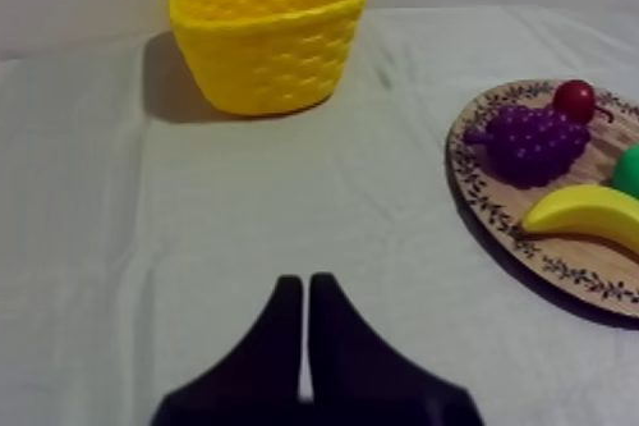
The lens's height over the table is 290 millimetres.
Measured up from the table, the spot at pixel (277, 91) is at 33 millimetres.
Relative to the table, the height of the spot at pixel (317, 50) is 72 millimetres.
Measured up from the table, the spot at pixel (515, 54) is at 0 millimetres.
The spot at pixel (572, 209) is 35 millimetres above the table.
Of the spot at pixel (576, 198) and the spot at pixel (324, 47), the spot at pixel (324, 47) is higher.
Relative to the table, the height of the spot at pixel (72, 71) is 0 millimetres.
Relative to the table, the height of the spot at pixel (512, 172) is 18 millimetres.
